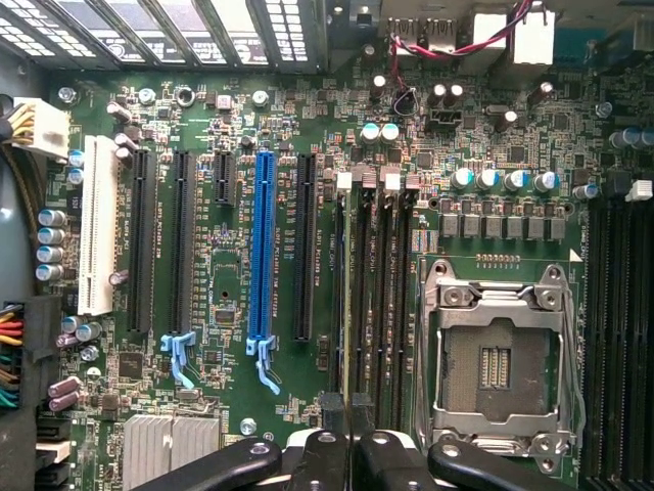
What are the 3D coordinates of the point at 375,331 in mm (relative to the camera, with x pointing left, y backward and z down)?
(-24, -199, 40)

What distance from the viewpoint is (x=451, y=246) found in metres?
0.200

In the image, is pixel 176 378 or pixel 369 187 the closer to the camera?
pixel 369 187

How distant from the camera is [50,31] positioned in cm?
17.2

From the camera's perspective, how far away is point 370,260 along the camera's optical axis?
199mm

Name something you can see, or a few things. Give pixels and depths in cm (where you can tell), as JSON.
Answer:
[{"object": "ram", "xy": [347, 317]}, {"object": "CPU socket", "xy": [501, 358], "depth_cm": 19.7}]

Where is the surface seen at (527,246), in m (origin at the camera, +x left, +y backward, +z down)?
(-0.100, -0.199, -0.002)

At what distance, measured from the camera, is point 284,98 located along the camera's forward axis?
203 mm

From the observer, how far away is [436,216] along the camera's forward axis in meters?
0.201

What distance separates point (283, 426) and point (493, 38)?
0.667ft

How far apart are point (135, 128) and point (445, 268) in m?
0.171

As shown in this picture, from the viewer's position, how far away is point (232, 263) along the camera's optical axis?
203mm

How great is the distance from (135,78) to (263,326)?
0.143 m

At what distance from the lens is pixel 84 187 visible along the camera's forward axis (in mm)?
191

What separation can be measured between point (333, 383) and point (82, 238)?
14.0cm

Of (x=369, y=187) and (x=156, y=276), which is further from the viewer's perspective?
(x=156, y=276)

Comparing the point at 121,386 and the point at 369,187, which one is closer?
the point at 369,187

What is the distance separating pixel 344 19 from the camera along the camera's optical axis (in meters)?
0.179
